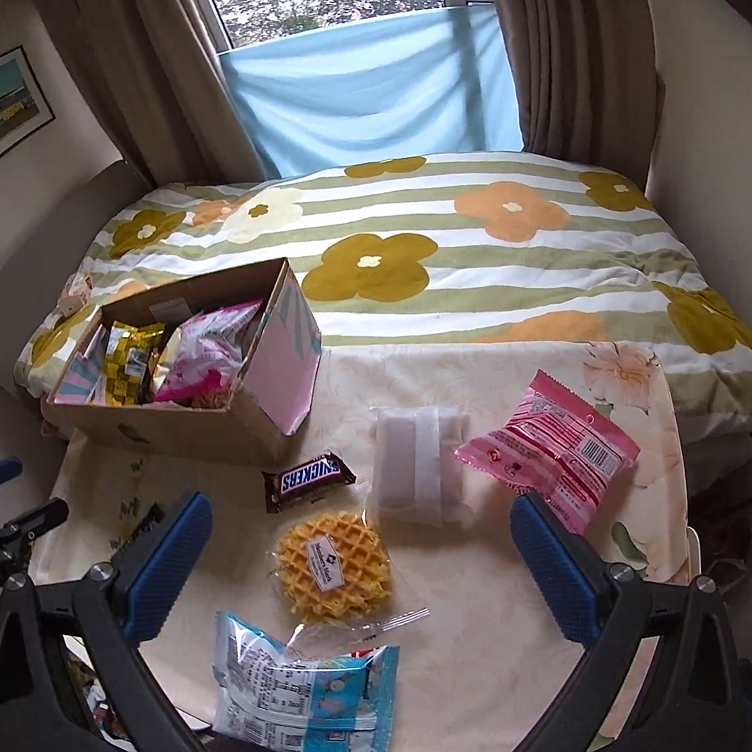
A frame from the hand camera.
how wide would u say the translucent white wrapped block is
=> roughly 0.066 m
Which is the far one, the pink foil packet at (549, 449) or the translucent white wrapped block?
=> The translucent white wrapped block is deeper.
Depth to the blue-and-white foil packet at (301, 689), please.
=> I'd estimate 0.167 m.
